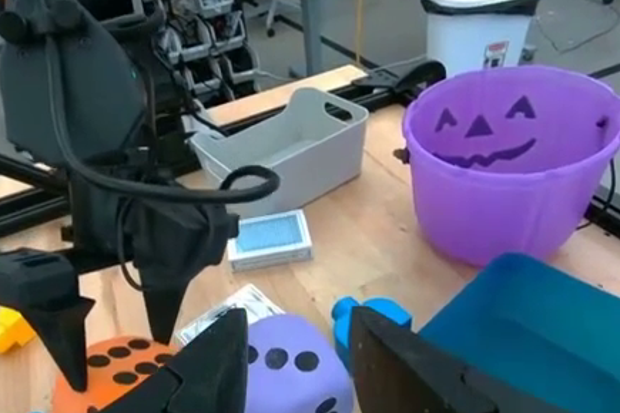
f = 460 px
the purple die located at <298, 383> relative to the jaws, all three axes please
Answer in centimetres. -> 2.0 centimetres right, 13.6 centimetres down, 15.6 centimetres forward
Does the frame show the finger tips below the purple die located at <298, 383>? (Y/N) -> N
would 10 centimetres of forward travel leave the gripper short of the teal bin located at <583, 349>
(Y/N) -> Y
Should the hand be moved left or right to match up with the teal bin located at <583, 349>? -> right
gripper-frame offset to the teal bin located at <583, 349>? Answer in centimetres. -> 25.3 centimetres right, 14.8 centimetres down, 21.4 centimetres forward
